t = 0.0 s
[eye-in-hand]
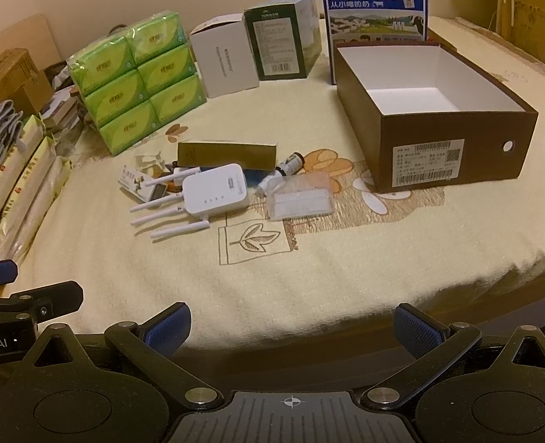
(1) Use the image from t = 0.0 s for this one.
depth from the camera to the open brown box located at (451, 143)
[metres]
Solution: 0.338
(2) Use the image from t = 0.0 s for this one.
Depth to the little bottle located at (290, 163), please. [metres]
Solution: 0.451
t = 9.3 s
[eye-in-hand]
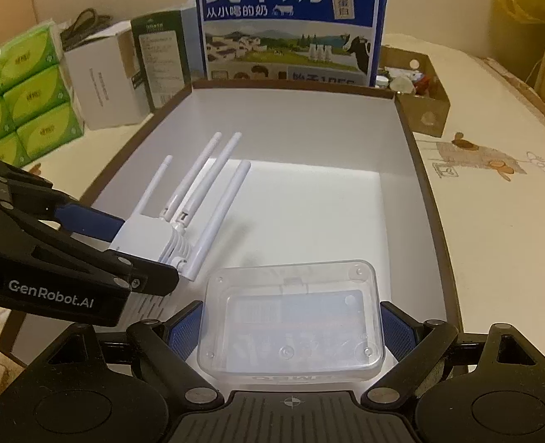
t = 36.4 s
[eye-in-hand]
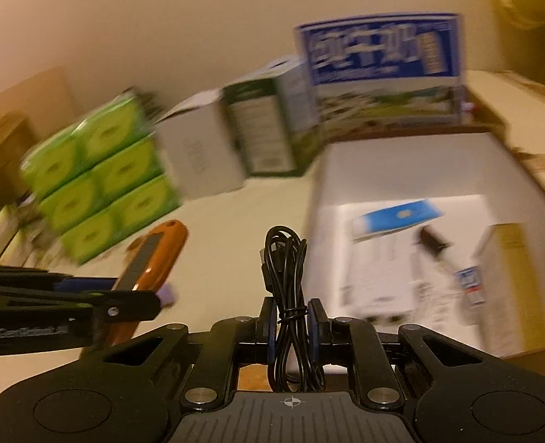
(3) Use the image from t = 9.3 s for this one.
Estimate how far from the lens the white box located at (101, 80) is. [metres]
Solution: 0.466
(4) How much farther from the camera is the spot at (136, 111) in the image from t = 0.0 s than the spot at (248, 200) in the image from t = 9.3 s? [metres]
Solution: 0.263
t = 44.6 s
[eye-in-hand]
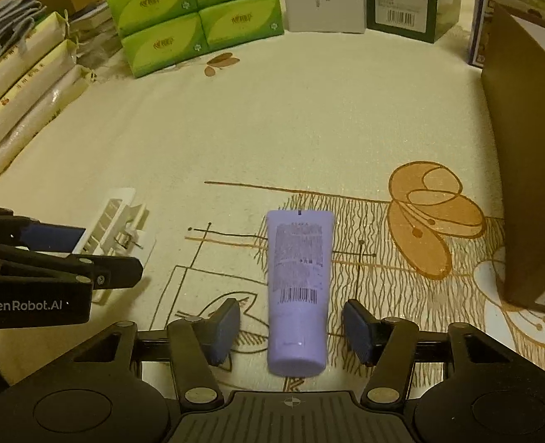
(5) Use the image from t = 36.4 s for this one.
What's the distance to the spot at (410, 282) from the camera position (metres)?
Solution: 0.263
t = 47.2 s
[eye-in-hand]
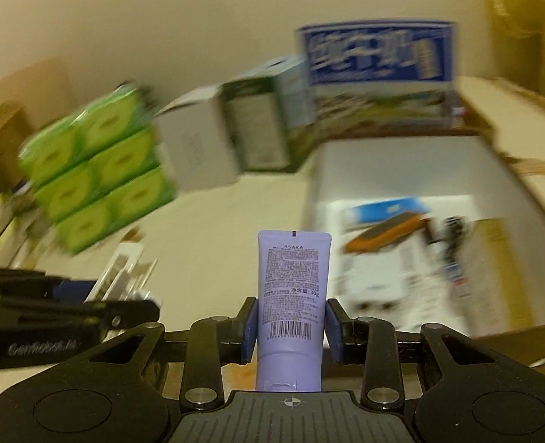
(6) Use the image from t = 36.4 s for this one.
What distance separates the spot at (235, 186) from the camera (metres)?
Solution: 0.619
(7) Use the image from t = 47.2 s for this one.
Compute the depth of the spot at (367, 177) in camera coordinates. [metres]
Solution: 0.462
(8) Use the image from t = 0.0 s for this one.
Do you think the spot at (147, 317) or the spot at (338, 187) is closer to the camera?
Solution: spot at (147, 317)
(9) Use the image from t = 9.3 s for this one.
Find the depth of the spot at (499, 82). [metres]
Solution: 0.694
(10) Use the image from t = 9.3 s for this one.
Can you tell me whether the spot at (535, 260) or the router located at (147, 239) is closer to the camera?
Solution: router located at (147, 239)
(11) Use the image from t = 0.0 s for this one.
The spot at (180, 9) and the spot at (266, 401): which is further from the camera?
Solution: spot at (180, 9)
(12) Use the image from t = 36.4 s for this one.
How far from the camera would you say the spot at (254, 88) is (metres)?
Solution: 0.514
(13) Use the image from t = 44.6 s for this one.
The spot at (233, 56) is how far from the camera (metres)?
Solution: 0.430
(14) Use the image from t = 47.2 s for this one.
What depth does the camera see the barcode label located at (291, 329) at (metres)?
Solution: 0.126
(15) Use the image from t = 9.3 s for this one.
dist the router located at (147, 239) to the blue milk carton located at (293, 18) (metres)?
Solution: 0.286
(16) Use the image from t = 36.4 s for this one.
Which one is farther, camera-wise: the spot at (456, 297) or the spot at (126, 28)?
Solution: spot at (126, 28)
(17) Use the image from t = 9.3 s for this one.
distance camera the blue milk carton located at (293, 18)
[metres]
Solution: 0.299
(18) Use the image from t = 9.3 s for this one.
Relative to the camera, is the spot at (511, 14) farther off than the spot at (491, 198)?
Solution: Yes
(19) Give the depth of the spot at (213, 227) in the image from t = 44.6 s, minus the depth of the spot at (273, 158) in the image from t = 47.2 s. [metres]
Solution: -0.391
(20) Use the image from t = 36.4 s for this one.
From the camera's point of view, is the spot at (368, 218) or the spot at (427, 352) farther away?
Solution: spot at (368, 218)
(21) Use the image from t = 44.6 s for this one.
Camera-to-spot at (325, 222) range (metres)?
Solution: 0.193
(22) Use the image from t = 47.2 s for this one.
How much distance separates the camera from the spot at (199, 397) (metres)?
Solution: 0.056
